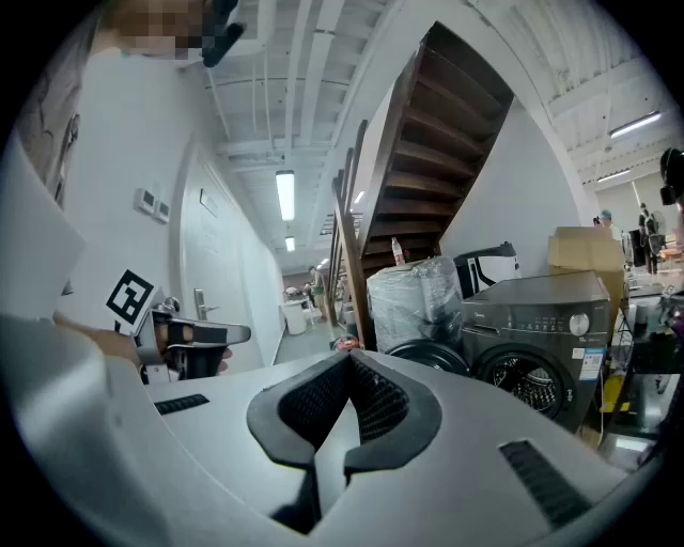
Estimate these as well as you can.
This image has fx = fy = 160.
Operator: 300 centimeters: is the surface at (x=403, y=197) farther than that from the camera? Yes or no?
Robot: no
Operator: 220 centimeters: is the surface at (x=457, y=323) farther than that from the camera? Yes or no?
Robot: no
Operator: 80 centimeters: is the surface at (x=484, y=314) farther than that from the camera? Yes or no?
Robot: no
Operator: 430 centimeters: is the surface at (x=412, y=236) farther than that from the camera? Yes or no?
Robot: no
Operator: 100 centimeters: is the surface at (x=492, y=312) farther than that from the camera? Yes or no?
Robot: no
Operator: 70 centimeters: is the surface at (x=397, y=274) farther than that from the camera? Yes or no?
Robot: yes
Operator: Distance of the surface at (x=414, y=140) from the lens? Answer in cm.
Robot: 107.3 centimeters, roughly.
